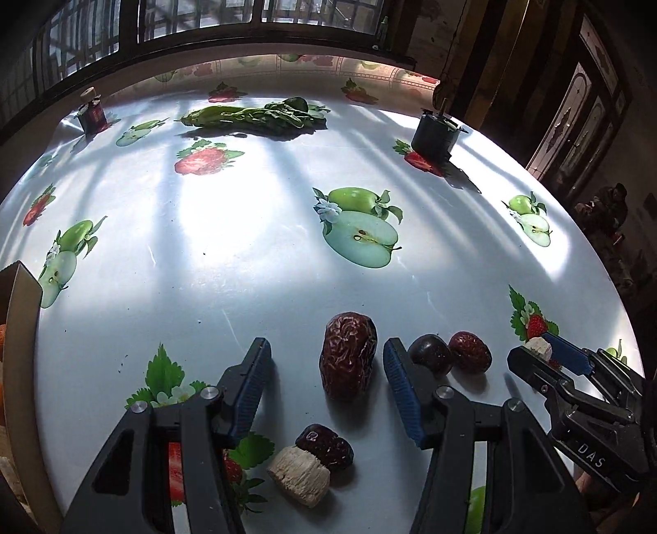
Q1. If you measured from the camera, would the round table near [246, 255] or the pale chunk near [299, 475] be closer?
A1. the pale chunk

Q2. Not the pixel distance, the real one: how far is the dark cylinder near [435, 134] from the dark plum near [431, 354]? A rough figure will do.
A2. about 11 inches

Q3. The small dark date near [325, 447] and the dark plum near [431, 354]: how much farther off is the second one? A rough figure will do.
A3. about 1 inch

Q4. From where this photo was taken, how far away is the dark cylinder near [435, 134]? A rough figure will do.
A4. about 10 inches

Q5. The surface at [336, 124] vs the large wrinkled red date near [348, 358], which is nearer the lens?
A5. the large wrinkled red date near [348, 358]

